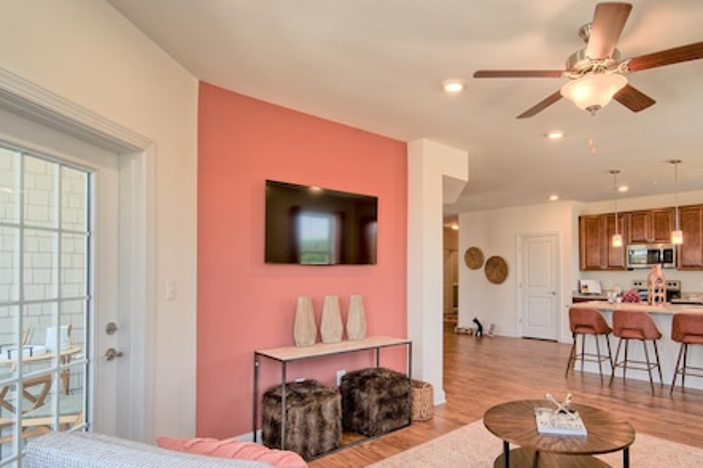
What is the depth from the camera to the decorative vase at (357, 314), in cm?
375.2
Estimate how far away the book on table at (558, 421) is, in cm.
230.0
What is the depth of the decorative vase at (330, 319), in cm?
357.1
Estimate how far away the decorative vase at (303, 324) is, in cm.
338.7
